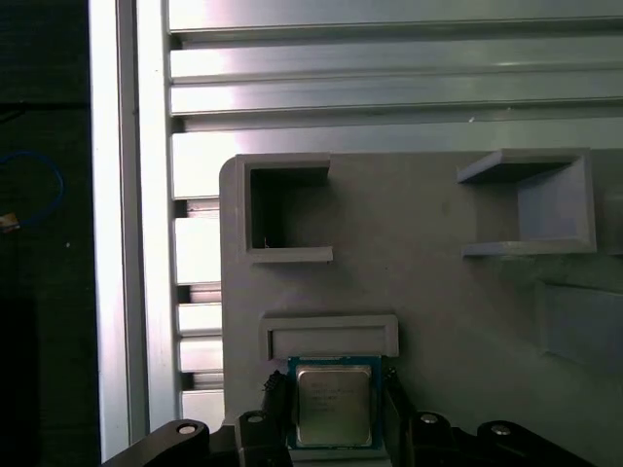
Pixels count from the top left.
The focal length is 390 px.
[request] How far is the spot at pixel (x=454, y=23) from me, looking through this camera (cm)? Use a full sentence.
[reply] The depth of the spot at pixel (x=454, y=23) is 18.4 centimetres.
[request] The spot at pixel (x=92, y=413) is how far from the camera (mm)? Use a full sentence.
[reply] From the viewpoint of this photo, the spot at pixel (x=92, y=413) is 1023 millimetres away.
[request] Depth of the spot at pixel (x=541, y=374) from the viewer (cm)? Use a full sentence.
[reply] The z-distance from the camera to the spot at pixel (x=541, y=374) is 17.3 centimetres.
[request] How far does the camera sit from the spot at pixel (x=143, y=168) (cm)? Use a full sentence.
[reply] The z-distance from the camera to the spot at pixel (x=143, y=168) is 18.0 centimetres.
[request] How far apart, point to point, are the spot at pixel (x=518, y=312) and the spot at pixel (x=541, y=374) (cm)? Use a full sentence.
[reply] The real-world distance between the spot at pixel (x=518, y=312) and the spot at pixel (x=541, y=374) is approximately 3.0 centimetres.
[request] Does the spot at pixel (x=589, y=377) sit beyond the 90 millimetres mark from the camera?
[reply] yes
